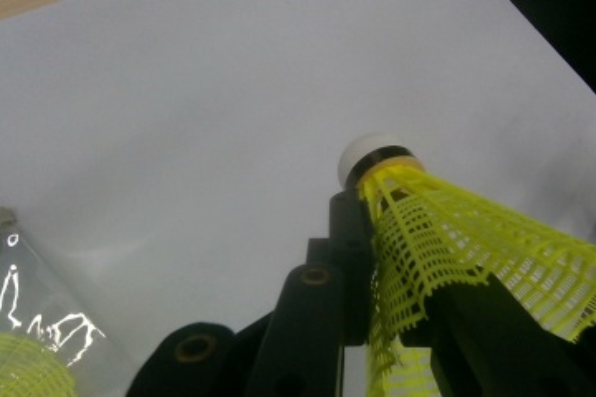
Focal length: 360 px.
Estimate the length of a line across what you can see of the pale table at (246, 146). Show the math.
Physical span ≈ 57.9 cm
Edges: (9, 206), (568, 66)
Apparent span = sqrt((568 - 9)^2 + (206 - 66)^2) = 576 px
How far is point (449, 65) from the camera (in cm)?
39.3
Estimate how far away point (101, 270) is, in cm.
23.7
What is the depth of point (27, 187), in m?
0.24
